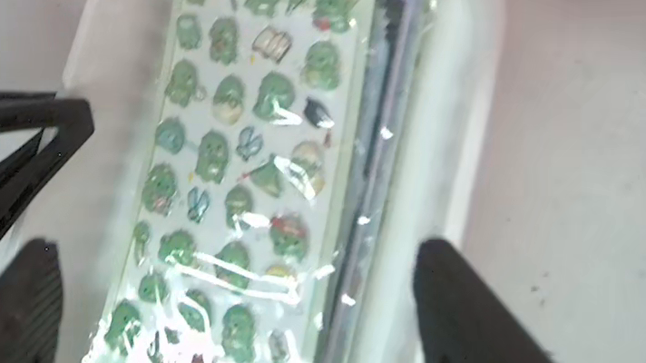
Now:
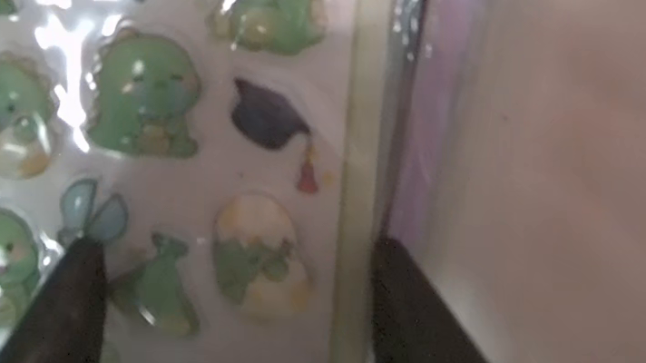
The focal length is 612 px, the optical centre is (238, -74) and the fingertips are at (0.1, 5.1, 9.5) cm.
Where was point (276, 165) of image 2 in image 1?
[317, 131]
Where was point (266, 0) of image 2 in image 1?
[319, 69]
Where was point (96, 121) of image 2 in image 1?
[257, 105]
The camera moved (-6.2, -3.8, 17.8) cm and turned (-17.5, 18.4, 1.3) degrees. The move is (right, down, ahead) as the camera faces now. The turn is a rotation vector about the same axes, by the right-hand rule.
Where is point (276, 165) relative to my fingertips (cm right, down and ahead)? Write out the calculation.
In image 1: (317, 131)
Lens distortion: small, but non-square pixels can throw off triangulation
Estimated depth ≈ 9.8 cm
Right of the camera ≈ 0.6 cm
Down from the camera ≈ 3.6 cm
Offset = (right, down, depth) − fingertips = (0.6, 3.6, 9.8) − (0.1, 5.1, 9.5) = (0.5, -1.5, 0.3) cm
Between the fingers? maybe
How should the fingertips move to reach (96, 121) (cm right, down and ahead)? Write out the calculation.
In image 1: (257, 105)
Lens distortion: small, but non-square pixels can throw off triangulation
Estimated depth ≈ 9.9 cm
Right of the camera ≈ -2.3 cm
Down from the camera ≈ 2.9 cm
Offset = (right, down, depth) − fingertips = (-2.3, 2.9, 9.9) − (0.1, 5.1, 9.5) = (-2.4, -2.2, 0.4) cm
Between the fingers? maybe
